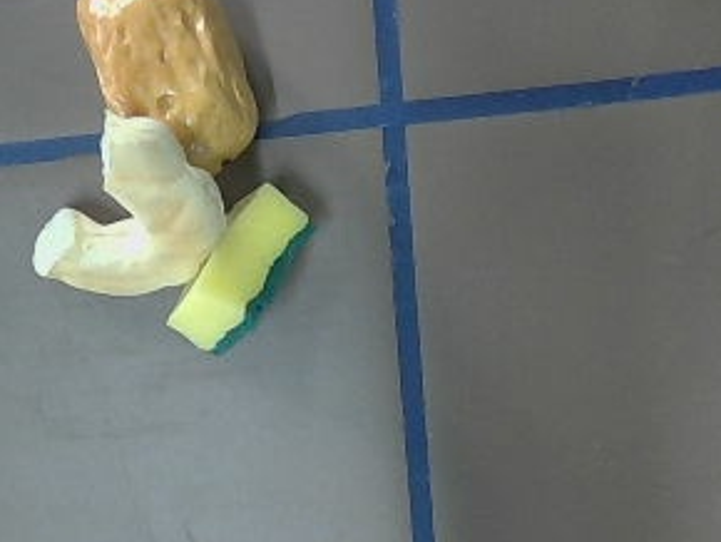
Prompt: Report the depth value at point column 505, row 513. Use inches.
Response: Around 19.8 in.

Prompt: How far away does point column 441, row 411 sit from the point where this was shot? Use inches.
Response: Around 19.8 in.

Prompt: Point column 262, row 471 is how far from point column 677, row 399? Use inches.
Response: The distance is about 7.1 in.

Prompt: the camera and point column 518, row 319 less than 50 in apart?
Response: yes

